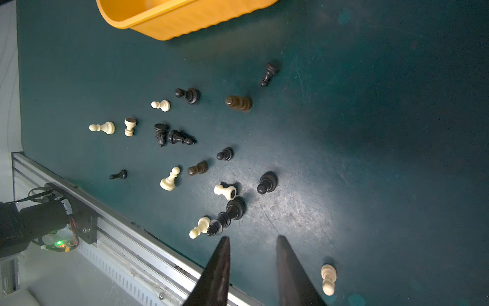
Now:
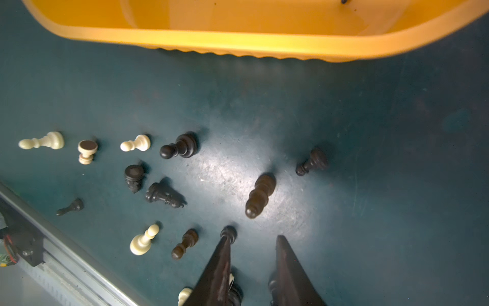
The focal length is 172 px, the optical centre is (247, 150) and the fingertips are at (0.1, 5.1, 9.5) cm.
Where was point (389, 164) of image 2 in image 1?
[316, 59]
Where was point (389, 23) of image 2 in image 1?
out of view
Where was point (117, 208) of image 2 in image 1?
[150, 166]
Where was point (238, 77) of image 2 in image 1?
[217, 42]
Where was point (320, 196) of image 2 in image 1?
[281, 98]
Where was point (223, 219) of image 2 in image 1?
[223, 143]
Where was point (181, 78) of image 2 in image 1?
[185, 54]
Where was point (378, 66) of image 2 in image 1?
[293, 3]
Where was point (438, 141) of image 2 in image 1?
[339, 33]
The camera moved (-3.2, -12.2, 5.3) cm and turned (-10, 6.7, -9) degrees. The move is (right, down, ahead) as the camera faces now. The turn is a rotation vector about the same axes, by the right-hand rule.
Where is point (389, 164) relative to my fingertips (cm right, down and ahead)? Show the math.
Same point in image 1: (316, 59)
Lens distortion: small, but non-square pixels can throw off triangulation
Depth by eye ≈ 12.3 cm
Right of the camera = (x − centre x) × depth / focal length = (389 − 247) × 12.3 / 172 = 10.2 cm
Down from the camera = (y − centre y) × depth / focal length = (164 − 150) × 12.3 / 172 = 1.0 cm
From the fingertips = (right, down, depth) − fingertips = (10.2, 1.0, 12.3) − (0.1, 5.1, 9.5) = (10.1, -4.1, 2.8) cm
Would the fingertips close on that exact spot? no
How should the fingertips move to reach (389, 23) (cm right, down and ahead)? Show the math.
Same point in image 1: out of view, so can't triangulate
Depth by eye ≈ 10.5 cm
Right of the camera ≈ 8.7 cm
Down from the camera ≈ -7.2 cm
From the fingertips = (right, down, depth) − fingertips = (8.7, -7.2, 10.5) − (0.1, 5.1, 9.5) = (8.6, -12.3, 1.0) cm
Would the fingertips close on that exact spot? no
